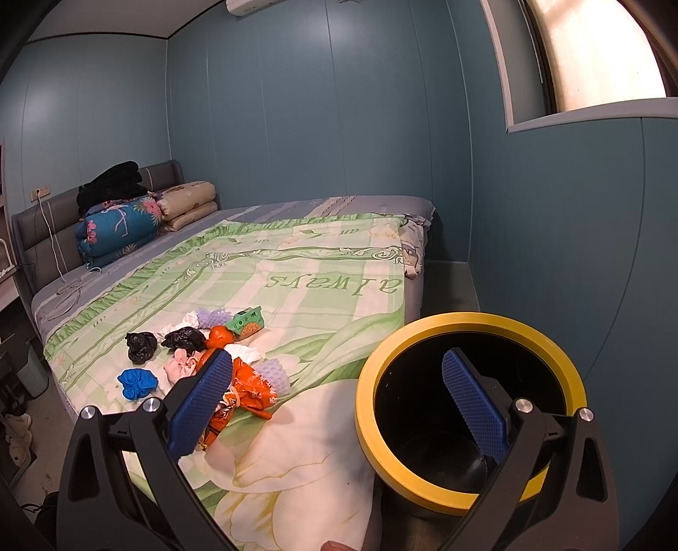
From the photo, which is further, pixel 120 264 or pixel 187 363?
pixel 120 264

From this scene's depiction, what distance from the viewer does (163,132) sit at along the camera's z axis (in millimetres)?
1968

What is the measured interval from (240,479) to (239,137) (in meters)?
2.257

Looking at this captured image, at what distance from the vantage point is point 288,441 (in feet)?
0.859

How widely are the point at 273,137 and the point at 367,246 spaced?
148.2cm

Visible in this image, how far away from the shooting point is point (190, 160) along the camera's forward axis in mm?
2098

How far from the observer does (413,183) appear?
1.610 metres

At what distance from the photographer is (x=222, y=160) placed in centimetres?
198.9

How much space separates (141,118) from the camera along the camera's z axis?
166.1 cm

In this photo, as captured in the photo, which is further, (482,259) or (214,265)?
(482,259)

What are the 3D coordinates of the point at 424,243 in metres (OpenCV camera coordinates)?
(0.346, -0.128, 1.011)

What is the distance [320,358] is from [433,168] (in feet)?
5.039

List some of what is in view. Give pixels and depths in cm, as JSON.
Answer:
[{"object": "yellow-rimmed bin", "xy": [413, 396], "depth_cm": 32.6}]

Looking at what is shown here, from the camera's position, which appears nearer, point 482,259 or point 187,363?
point 187,363

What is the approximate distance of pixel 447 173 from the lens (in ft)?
4.921

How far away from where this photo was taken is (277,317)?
52.6 centimetres

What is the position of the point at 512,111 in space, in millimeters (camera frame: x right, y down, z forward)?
(593, -559, 604)

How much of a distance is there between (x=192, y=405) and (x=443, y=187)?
1769mm
